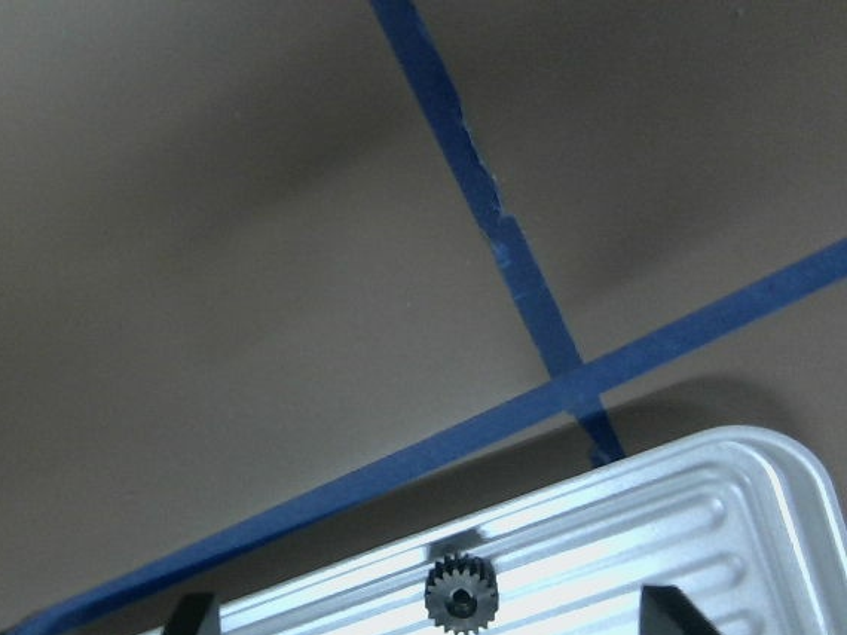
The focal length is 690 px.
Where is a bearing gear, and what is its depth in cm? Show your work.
Position in the image: (462, 598)
Opposite edges: (462, 555), (462, 632)
Span in the image = 632 − 555 = 77 px
Physical span ≈ 2.2 cm
Depth = focal length × physical span ÷ span in the image = 690 × 2.2 ÷ 77 = 19.7 cm
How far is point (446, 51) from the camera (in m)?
0.183
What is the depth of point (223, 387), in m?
0.208
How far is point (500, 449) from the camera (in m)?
0.205
